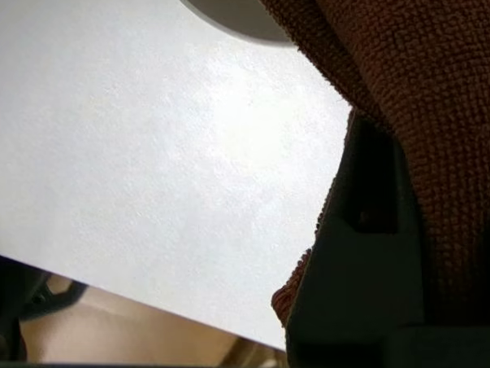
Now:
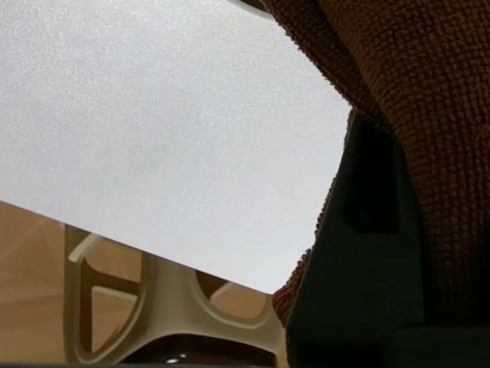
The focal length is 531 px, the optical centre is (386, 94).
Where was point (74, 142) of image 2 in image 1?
[160, 223]
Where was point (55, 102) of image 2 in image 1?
[140, 186]
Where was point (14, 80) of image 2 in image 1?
[107, 172]
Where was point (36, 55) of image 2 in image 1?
[121, 147]
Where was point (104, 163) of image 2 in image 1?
[187, 240]
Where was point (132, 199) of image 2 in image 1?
[217, 276]
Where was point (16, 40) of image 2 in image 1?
[105, 136]
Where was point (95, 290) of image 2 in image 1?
out of view
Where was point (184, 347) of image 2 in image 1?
out of view
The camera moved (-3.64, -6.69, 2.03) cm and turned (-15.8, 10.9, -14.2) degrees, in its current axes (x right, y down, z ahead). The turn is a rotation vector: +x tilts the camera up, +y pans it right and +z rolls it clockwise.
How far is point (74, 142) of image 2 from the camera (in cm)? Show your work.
In image 1: (160, 223)
Lens distortion: small
With the camera's turn undone = (160, 223) rotated by (15.8, -10.9, 14.2) degrees = (24, 3)
Parallax in y = 3 - 142 = -139 px
Pixels from centre = 3 - 94 = -91 px
Depth = (focal length · move down - pixels from centre · move ahead) / parallax = (531 · (-6.69) - (-91) · 2.03) / (-139) = (-3552.39 - (-184.73)) / (-139) = -3367.66 / (-139) = 24.2 cm
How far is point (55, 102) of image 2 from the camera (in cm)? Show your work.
In image 1: (140, 186)
Lens distortion: small
With the camera's turn undone = (140, 186) rotated by (15.8, -10.9, 14.2) degrees = (3, -43)
Parallax in y = -43 - 102 = -145 px
Pixels from centre = -43 - 94 = -137 px
Depth = (focal length · move down - pixels from centre · move ahead) / parallax = (531 · (-6.69) - (-137) · 2.03) / (-145) = (-3552.39 - (-278.11)) / (-145) = -3274.28 / (-145) = 22.6 cm
